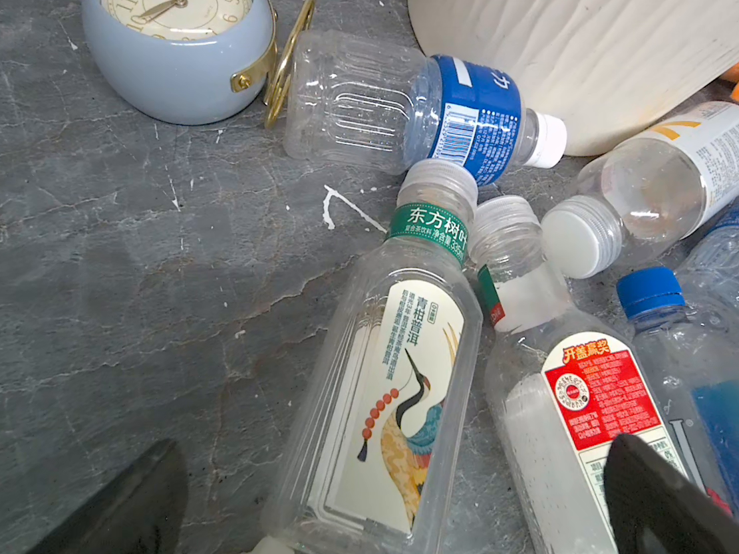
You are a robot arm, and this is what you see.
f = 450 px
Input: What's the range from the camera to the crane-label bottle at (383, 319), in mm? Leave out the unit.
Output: 171
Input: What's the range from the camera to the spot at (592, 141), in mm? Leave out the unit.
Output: 293
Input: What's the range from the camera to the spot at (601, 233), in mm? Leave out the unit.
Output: 225
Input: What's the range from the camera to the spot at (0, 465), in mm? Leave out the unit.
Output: 179
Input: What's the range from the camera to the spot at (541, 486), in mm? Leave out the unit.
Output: 183
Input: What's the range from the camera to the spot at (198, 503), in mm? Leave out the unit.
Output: 190
